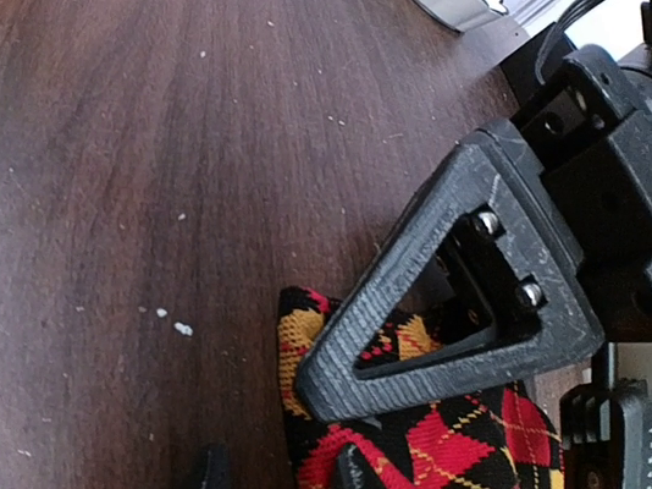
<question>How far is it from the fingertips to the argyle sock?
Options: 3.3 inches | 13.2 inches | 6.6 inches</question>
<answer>3.3 inches</answer>
